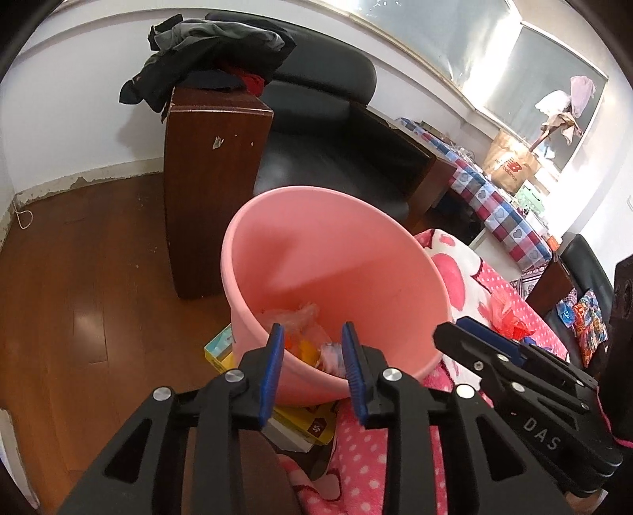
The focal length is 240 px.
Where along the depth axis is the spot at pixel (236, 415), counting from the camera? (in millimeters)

62 mm from the camera.

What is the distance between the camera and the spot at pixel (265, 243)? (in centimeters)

25.9 cm, roughly.

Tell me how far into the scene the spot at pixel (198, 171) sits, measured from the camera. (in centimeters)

About 37.0 cm from the camera.

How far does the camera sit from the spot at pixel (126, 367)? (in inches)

18.2 in.

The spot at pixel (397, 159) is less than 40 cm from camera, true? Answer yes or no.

No.

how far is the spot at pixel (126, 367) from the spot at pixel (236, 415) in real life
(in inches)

25.8 in

